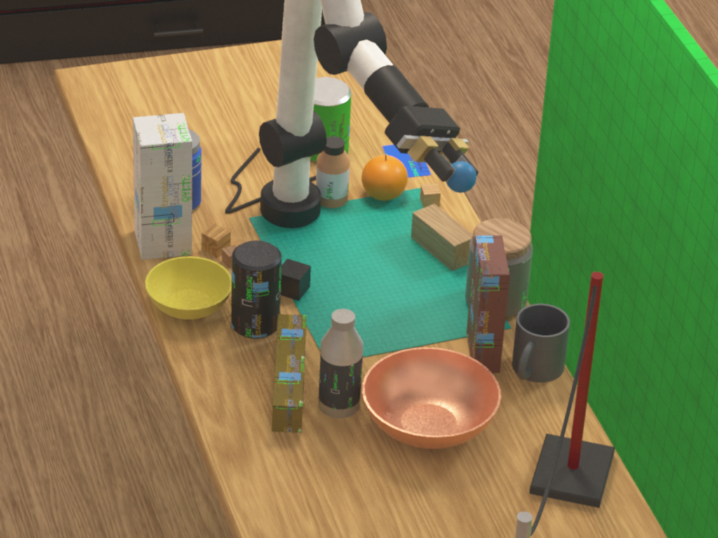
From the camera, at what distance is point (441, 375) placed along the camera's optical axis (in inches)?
127.95

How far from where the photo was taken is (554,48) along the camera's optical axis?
409.9cm

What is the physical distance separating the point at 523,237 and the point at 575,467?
1.208 ft

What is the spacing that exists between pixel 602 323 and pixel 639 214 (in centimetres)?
28.7

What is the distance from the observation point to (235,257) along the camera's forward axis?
3.275m

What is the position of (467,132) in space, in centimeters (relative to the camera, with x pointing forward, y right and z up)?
(496.7, 21.7, 27.3)

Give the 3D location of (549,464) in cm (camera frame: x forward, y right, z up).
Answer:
(313.5, 24.1, -24.7)

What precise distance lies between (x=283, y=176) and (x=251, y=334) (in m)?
0.283

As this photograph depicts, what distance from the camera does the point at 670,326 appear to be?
3803 mm

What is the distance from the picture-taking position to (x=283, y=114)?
343.5 centimetres

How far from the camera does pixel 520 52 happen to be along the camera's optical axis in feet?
17.105

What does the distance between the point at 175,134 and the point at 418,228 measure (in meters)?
0.380

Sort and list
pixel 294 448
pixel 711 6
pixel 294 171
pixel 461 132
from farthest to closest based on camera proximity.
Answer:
pixel 711 6
pixel 461 132
pixel 294 171
pixel 294 448

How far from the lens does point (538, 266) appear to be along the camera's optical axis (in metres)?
4.339

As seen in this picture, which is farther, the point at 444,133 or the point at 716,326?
the point at 716,326

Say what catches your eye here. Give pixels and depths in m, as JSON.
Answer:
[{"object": "ball", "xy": [462, 177], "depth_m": 3.111}, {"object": "box", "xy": [488, 301], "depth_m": 3.218}]

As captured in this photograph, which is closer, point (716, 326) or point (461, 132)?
point (716, 326)

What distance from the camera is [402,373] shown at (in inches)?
127.69
